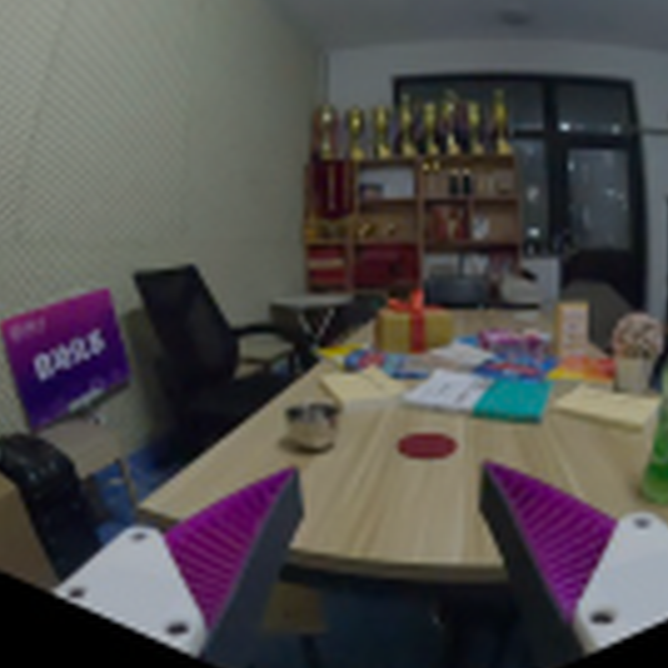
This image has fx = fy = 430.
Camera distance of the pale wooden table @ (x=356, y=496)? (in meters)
0.522 meters
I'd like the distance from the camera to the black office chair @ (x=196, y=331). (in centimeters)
187.2 centimeters
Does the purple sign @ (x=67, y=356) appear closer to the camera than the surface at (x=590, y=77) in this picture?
Yep
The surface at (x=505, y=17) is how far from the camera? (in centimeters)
268.4 centimeters
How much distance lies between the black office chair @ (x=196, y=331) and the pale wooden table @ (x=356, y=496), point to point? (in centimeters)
150.7 centimeters
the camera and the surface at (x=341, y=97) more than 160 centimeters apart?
Yep
